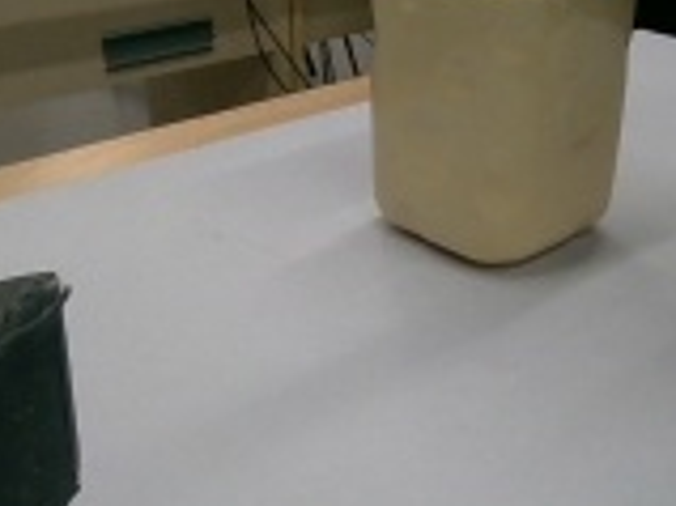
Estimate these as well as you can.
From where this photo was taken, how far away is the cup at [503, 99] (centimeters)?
Roughly 32.7 cm.
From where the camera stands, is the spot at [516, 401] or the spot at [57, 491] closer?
Should be the spot at [57, 491].
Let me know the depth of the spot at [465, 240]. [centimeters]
The depth is 35.9 cm.
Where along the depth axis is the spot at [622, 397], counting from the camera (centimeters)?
28.8 cm.
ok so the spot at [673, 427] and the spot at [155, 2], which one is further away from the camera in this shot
Farther: the spot at [155, 2]
